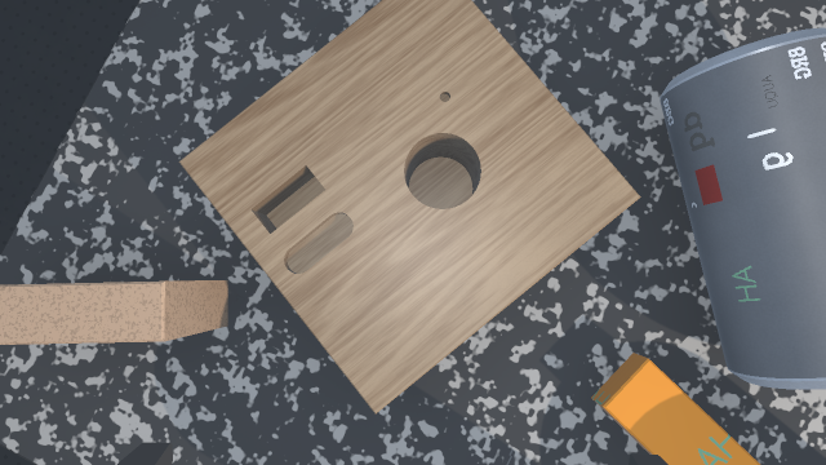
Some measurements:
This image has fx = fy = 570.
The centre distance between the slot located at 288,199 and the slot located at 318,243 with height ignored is 2 cm.
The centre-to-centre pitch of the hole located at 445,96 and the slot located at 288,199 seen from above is 7 cm.
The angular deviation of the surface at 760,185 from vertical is 49 degrees.
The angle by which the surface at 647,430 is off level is 0 degrees.
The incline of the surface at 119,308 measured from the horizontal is 0 degrees.
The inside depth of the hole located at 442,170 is 4 cm.
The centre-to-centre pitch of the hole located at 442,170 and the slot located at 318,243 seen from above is 5 cm.
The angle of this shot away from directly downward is 5 degrees.
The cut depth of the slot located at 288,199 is 2 cm.
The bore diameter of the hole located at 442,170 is 3 cm.
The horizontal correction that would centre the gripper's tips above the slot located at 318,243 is 6 cm.
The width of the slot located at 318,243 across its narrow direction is 1 cm.
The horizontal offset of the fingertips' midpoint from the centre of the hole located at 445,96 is 11 cm.
